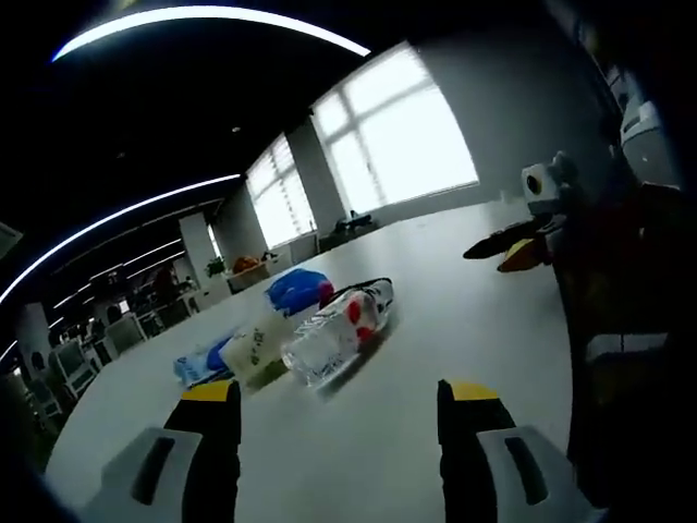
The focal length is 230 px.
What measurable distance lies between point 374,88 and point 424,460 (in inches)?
115.14

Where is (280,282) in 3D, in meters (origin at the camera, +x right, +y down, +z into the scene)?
(-0.144, 0.017, 0.496)

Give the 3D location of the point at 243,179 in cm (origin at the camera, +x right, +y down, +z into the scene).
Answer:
(-218.8, -204.8, 429.8)

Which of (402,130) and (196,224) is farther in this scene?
(196,224)

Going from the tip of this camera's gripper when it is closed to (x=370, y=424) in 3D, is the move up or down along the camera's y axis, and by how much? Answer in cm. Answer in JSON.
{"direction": "down", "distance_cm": 6.1}

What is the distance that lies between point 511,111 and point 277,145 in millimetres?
3405

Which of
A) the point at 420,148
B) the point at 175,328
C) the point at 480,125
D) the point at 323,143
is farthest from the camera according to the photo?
the point at 323,143

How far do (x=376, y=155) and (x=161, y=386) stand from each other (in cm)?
269.6

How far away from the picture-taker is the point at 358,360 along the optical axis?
237 millimetres

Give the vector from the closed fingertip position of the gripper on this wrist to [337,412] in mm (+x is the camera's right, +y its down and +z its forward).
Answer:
(-5, 64, 45)

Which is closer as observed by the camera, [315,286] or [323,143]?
[315,286]

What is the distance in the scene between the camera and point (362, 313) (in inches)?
9.84

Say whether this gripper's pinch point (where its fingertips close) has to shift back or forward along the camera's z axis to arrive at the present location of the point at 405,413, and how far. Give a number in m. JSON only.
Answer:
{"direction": "forward", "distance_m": 0.021}

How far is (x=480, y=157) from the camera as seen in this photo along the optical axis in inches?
64.17

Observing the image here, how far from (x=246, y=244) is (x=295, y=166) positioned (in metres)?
2.677

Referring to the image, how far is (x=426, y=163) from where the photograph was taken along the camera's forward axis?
2.055m

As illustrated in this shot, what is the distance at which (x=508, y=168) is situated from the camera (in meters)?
1.495

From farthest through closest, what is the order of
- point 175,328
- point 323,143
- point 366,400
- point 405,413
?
point 323,143
point 175,328
point 366,400
point 405,413

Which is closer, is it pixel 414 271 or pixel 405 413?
pixel 405 413

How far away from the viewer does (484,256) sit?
247 millimetres

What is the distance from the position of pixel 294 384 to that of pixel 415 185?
240.2 centimetres

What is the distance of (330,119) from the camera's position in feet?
8.257

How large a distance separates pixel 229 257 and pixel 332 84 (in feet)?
15.133

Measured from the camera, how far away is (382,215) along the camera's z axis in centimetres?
259.0

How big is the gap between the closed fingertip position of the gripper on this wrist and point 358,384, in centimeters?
9.1

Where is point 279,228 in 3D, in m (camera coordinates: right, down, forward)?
(-1.224, -0.862, 4.084)

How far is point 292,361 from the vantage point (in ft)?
0.684
